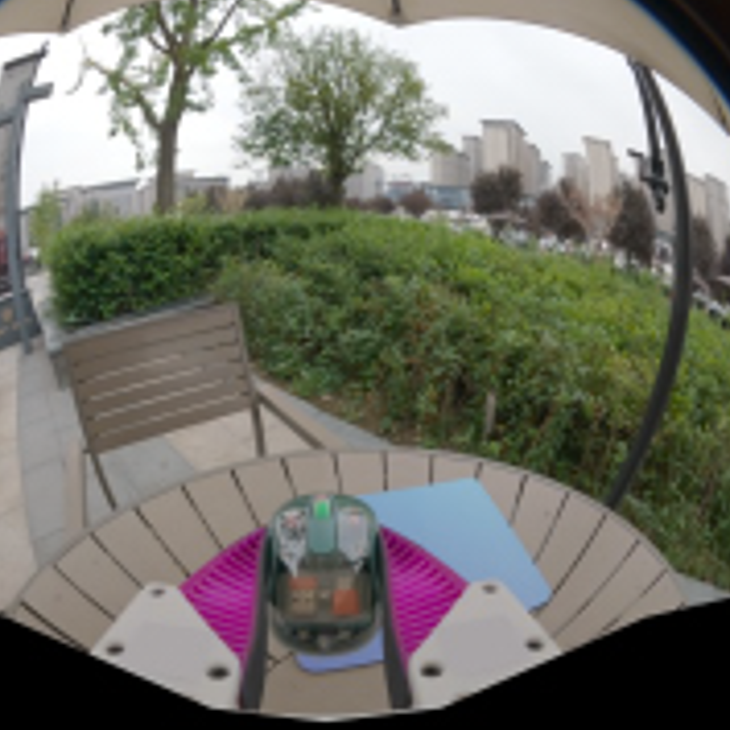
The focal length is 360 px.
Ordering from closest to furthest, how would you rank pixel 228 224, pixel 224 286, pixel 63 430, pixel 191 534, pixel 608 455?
1. pixel 191 534
2. pixel 608 455
3. pixel 63 430
4. pixel 224 286
5. pixel 228 224

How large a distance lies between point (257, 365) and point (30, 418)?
5.981 feet

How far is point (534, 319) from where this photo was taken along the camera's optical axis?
163.3 centimetres

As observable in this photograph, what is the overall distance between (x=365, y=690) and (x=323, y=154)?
6.213 metres

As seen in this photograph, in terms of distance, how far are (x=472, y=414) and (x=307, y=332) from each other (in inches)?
46.15

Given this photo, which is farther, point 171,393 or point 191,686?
point 171,393

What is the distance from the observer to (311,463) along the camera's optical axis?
1.561 feet

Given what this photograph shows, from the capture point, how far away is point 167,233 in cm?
273.2

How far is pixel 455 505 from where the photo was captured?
1.342ft

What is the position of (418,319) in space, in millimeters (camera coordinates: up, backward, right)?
(242, -1891, 286)

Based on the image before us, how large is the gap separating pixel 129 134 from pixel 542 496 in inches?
242.49

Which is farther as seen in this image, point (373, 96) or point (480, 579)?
point (373, 96)

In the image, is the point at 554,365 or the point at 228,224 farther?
the point at 228,224

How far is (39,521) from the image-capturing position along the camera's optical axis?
0.996 meters

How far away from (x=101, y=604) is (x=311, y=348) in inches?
83.91

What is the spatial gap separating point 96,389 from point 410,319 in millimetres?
1552

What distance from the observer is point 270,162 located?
5.017 metres

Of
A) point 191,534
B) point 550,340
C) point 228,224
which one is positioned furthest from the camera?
point 228,224

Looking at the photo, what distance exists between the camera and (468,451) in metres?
1.640

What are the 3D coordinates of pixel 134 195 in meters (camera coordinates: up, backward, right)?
(2.693, -4.202, -3.392)

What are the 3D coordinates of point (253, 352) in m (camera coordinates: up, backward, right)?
(0.099, -2.535, -0.802)

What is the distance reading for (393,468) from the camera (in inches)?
18.83

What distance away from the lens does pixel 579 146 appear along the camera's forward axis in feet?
9.829
